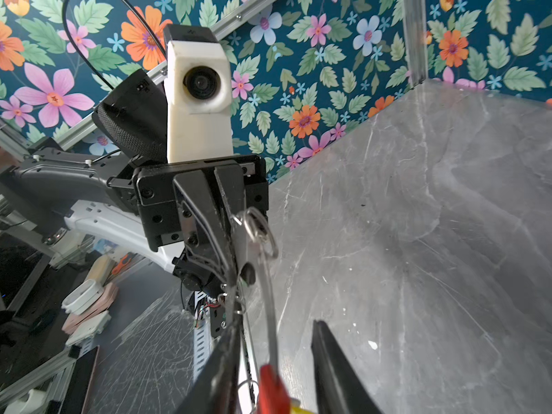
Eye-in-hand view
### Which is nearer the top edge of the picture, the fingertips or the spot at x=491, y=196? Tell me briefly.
The spot at x=491, y=196 is nearer the top of the picture than the fingertips.

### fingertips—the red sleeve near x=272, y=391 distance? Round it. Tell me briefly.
2 centimetres away.

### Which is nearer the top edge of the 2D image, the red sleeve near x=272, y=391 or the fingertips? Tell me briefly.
The fingertips are nearer the top of the 2D image than the red sleeve near x=272, y=391.

